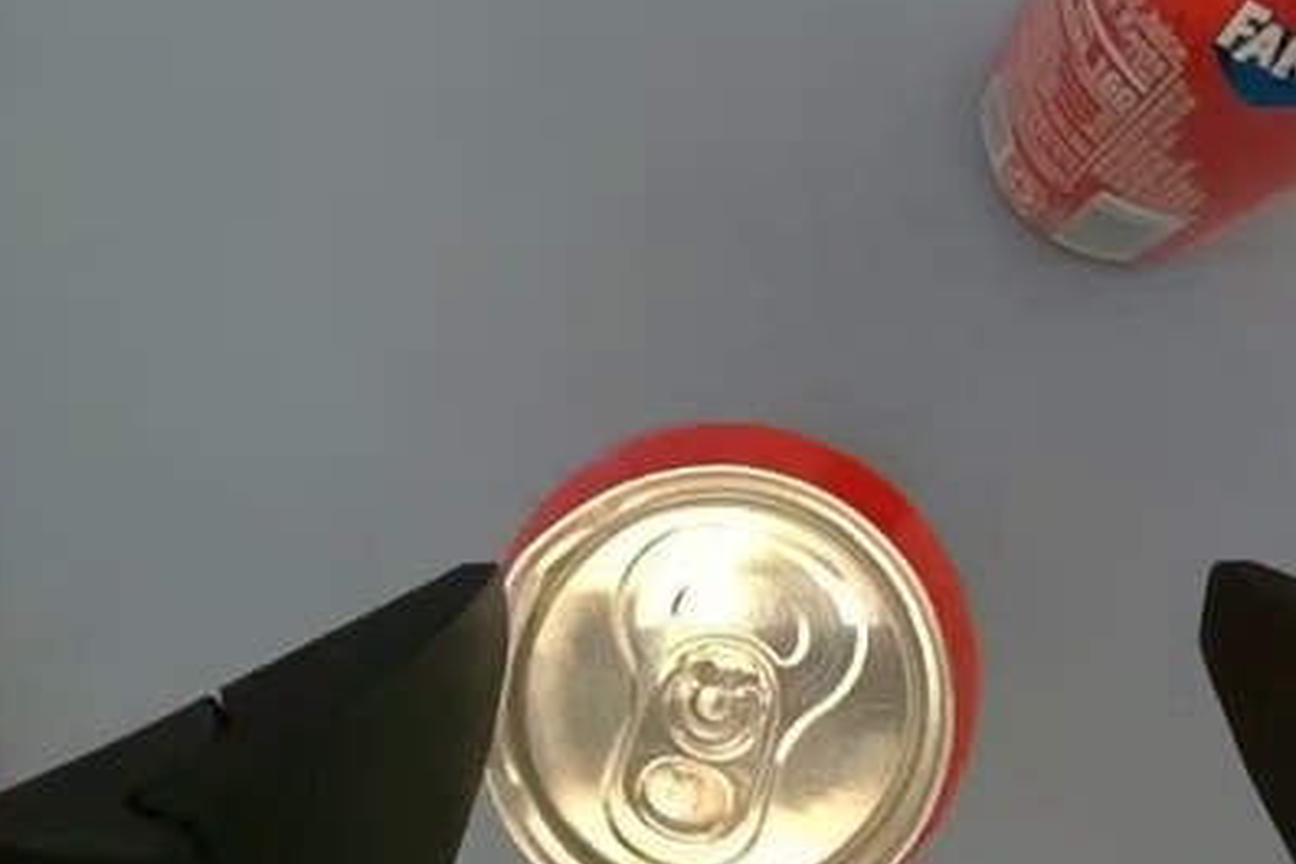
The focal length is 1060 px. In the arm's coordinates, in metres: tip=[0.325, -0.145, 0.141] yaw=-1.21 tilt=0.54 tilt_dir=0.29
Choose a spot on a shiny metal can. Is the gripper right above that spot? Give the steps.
Shiny metal can: at (744, 662)
Spot straight below the gripper: (841, 611)
Error right in the image ≈ -0.012 m
Error up in the image ≈ -0.005 m
Image right, in the arm's axes = (cos(yaw), sin(yaw)) = (cos(-1.21), sin(-1.21)) = (0.353, -0.936)
Image up, in the arm's axes = (-sin(yaw), cos(yaw)) = (0.936, 0.353)
Move = error right * image right + error up * image up = -0.012 * (0.353, -0.936) + (-0.005) * (0.936, 0.353) = (-0.009, 0.009) m
New position = tip + move = (0.325, -0.145) + (-0.009, 0.009) = (0.316, -0.136) m
Length of the move = sqrt((-0.009)^2 + 0.009^2) = 0.013 m
Lined up (within 0.02 m)? 0.013 < 0.02, so yes
